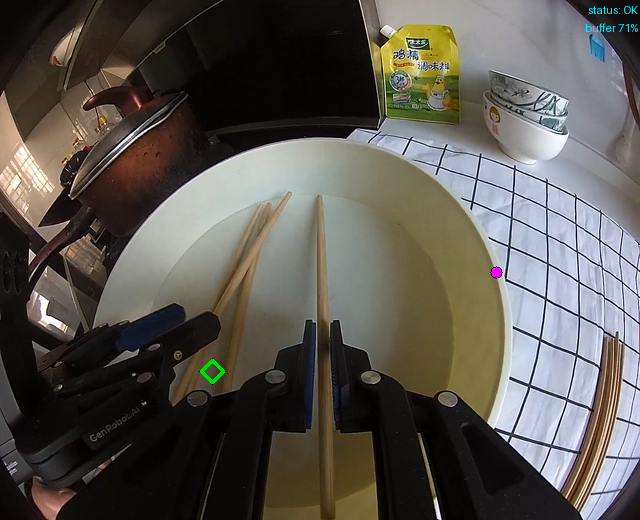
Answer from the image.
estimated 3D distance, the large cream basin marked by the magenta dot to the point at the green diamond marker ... 18.9 cm
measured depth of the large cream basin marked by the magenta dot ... 9.2 cm
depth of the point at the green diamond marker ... 15.9 cm
